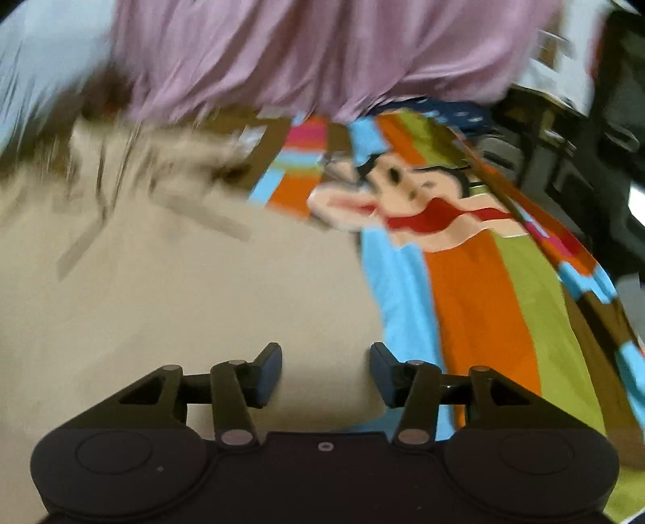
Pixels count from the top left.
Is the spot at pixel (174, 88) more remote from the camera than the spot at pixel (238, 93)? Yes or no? No
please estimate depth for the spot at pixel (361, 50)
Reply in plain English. Approximately 84.2 centimetres.
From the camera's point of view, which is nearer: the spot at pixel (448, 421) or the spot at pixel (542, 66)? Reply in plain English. It's the spot at pixel (448, 421).
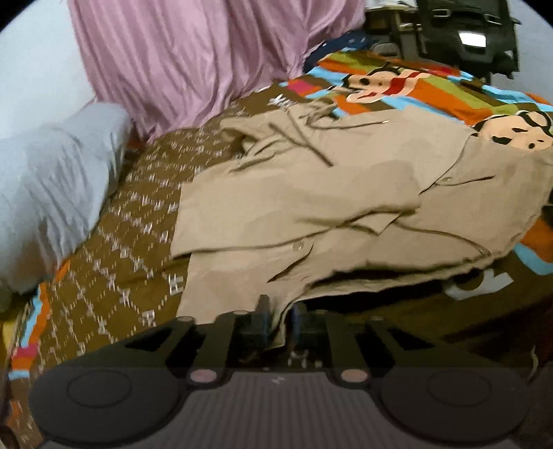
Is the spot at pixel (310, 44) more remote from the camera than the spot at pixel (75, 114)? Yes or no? Yes
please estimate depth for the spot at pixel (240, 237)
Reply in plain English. Approximately 37.3 centimetres.
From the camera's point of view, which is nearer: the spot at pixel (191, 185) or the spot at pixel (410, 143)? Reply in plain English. It's the spot at pixel (410, 143).
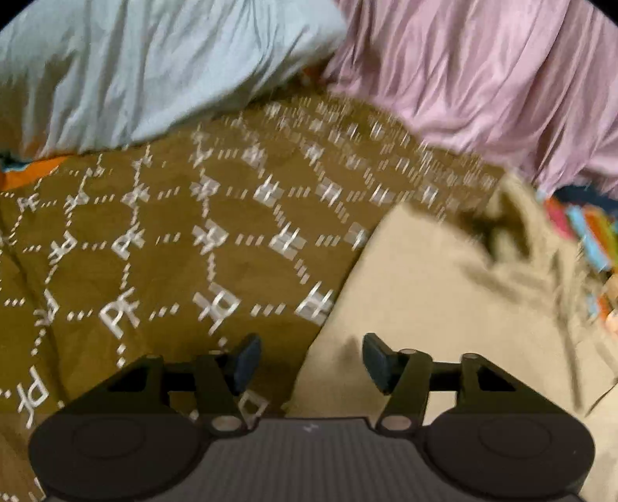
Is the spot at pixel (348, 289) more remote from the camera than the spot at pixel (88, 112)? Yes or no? No
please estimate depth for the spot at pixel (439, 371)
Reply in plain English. Approximately 8.7 centimetres.
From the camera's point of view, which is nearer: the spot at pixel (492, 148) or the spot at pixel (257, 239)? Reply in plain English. It's the spot at pixel (257, 239).
